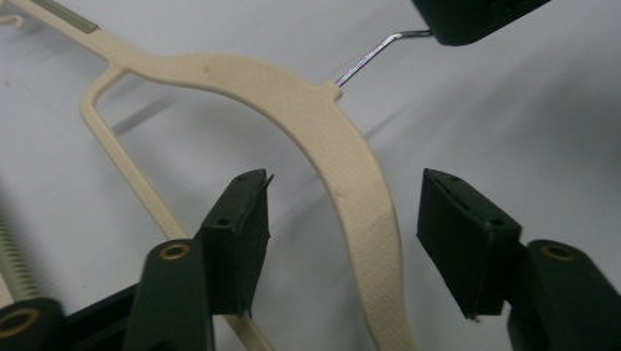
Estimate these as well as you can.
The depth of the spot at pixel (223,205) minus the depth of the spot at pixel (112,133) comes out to -2.5 inches.
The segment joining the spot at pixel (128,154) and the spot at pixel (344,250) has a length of 3.9 inches.
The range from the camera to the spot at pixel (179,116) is 5.8 inches.
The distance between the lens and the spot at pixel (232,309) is 2.7 inches.
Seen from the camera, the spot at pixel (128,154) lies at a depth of 5.3 inches.
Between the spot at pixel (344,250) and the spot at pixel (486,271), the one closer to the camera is the spot at pixel (486,271).
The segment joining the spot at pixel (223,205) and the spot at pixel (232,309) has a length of 0.9 inches.
